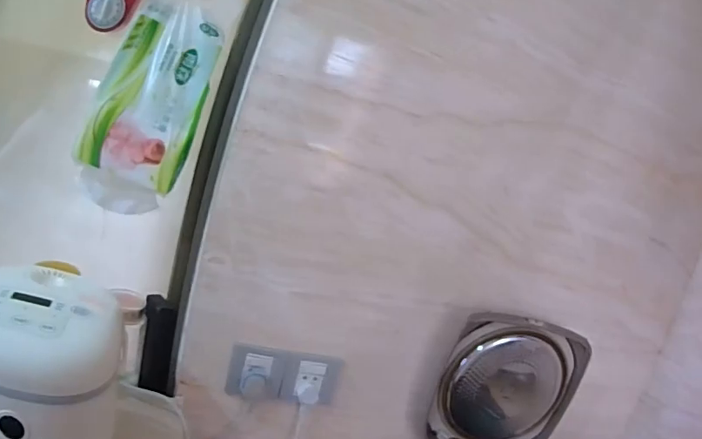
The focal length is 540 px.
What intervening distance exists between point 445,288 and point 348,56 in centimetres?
40.0

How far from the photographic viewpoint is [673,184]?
90.9 cm

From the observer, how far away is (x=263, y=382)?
30.68 inches

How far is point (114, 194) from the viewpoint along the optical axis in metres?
0.695

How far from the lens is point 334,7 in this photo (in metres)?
0.700

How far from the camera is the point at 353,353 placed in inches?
32.72

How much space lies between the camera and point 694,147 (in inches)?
35.11

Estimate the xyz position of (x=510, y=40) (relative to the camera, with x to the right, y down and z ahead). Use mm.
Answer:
(236, -278, 763)

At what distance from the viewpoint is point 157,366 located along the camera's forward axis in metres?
0.786

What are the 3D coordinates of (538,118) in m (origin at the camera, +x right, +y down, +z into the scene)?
(0.294, -0.164, 0.806)

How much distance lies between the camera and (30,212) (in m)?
1.399

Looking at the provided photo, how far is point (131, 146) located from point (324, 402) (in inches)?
19.35

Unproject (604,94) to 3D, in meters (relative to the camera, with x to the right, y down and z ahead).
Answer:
(0.426, -0.220, 0.825)

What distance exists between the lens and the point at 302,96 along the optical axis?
714 millimetres
